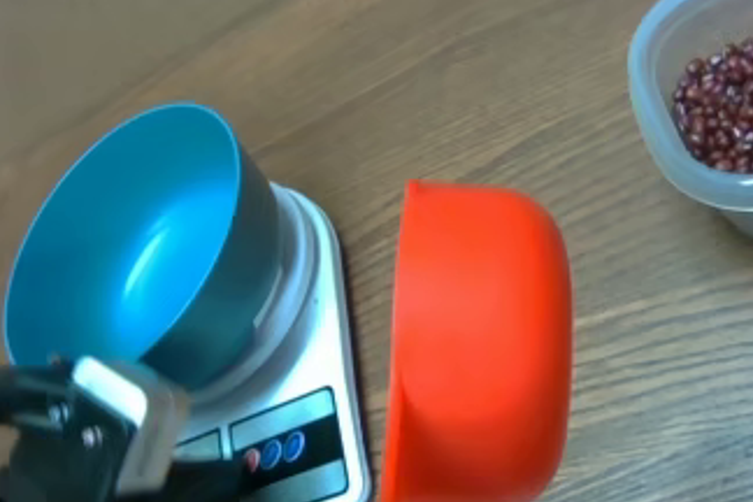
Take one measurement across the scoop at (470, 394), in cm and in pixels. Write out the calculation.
Actual size ~ 2.3 cm
Endpoints: (391, 389), (568, 402)
Size in the image = sqrt((568 - 391)**2 + (402 - 389)**2) = 177 px
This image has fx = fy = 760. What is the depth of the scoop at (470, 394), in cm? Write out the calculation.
Distance from the camera = focal length * actual size / size in the image = 760 * 2.3 / 177 = 9.9 cm
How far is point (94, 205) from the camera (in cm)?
44.8
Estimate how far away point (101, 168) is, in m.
0.441
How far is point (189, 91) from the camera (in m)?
0.615
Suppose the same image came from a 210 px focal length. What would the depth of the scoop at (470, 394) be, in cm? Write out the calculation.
Distance from the camera = focal length * actual size / size in the image = 210 * 2.3 / 177 = 2.7 cm
